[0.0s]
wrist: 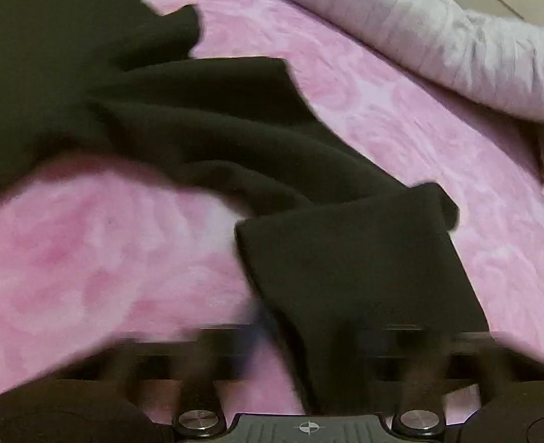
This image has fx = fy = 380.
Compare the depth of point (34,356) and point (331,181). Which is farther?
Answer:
Point (331,181).
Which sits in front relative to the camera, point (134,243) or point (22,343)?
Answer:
Point (22,343).
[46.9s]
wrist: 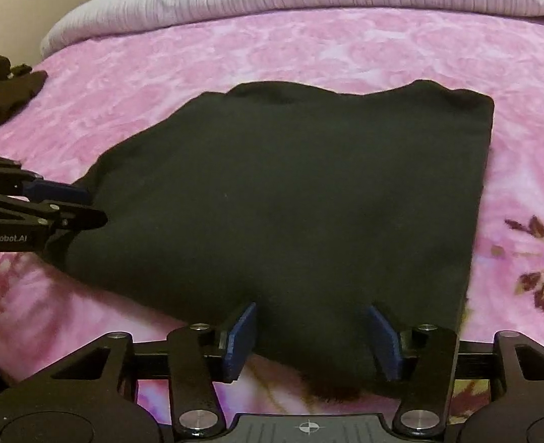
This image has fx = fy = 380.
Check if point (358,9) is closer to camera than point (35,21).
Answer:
Yes.
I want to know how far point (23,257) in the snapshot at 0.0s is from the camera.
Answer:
Around 134mm.
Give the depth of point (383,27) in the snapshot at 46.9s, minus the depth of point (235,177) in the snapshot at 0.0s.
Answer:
352mm.
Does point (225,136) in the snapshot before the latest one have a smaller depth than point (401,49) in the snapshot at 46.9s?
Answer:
Yes.
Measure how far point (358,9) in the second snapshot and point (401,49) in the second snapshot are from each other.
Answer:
Around 244mm.
